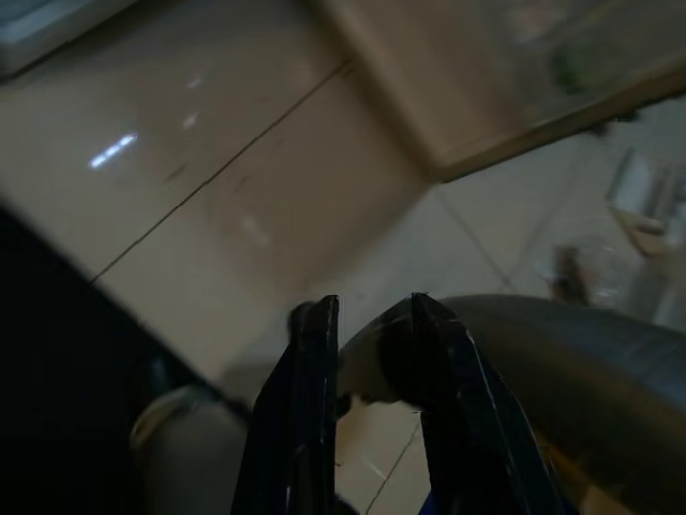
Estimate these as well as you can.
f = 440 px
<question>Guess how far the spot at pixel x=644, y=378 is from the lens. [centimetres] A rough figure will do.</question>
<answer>21 centimetres</answer>
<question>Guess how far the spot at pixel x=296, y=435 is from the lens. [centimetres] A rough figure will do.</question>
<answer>7 centimetres</answer>
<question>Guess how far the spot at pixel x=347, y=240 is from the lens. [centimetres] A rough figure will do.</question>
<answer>82 centimetres</answer>
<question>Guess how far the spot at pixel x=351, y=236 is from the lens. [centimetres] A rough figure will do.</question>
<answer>82 centimetres</answer>
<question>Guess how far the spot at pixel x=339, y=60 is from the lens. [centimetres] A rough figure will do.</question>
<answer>86 centimetres</answer>
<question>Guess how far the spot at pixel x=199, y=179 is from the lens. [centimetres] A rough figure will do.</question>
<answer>68 centimetres</answer>
